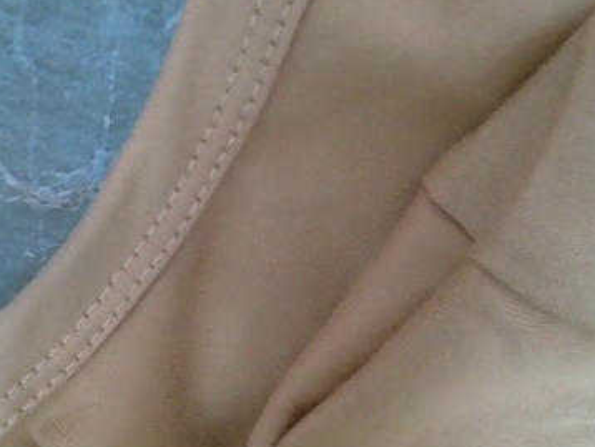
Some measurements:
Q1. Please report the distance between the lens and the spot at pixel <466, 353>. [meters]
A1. That's 0.088 meters.

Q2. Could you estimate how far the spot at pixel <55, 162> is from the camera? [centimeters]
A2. Close to 8.9 centimeters.

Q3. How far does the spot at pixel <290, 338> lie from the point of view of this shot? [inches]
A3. The depth is 3.7 inches.

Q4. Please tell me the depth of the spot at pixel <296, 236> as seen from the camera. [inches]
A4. About 3.5 inches.

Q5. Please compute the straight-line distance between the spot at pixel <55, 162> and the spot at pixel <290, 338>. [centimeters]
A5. Estimated: 4.1 centimeters.

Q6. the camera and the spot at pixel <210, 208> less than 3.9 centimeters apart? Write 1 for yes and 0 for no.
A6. 0

